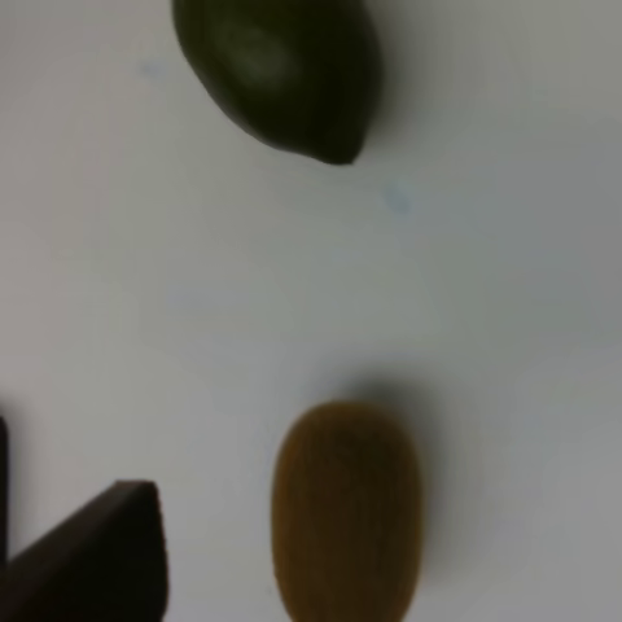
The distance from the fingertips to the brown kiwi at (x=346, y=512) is 14.3 cm.
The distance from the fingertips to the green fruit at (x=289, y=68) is 15.3 cm.
